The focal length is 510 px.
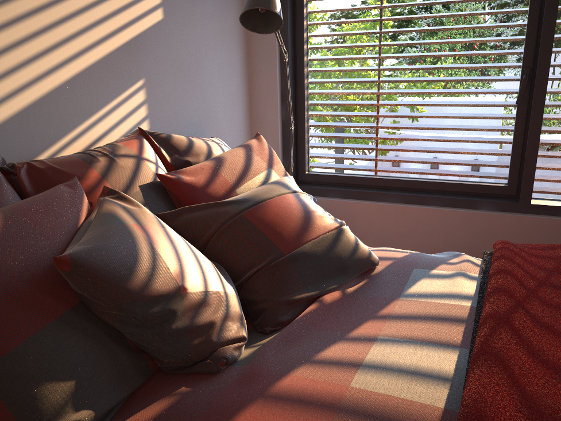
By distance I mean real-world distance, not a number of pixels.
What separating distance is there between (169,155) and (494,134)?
192 cm

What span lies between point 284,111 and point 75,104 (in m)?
1.59

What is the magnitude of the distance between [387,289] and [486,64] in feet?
5.86

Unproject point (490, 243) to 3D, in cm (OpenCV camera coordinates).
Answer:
(123, 20, 300)

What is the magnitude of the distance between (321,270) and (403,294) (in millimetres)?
288

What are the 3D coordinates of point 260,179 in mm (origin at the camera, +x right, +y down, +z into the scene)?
(-85, -130, 2156)

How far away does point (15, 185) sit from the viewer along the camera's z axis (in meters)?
1.57

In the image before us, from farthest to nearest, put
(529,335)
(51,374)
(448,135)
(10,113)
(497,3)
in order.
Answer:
(448,135) > (497,3) > (10,113) > (529,335) > (51,374)

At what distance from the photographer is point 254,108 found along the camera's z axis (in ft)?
11.1

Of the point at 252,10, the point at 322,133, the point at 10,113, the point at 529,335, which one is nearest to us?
the point at 529,335

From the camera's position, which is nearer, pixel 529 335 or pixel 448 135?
pixel 529 335

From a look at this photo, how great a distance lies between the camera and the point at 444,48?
299 centimetres

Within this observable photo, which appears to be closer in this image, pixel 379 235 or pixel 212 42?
pixel 212 42

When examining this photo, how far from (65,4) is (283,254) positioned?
1.27 meters

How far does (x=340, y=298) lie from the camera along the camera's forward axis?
1.71 m

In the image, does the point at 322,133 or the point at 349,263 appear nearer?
the point at 349,263

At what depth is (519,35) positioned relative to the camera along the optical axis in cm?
282

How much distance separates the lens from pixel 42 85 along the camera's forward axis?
189 cm

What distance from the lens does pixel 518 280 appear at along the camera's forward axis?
1.57 metres

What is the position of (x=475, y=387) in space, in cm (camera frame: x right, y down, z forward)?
(40, 37, 104)

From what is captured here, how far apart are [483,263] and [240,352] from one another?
104cm

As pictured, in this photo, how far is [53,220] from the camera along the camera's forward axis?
135 centimetres

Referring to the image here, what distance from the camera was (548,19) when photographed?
2.64 meters
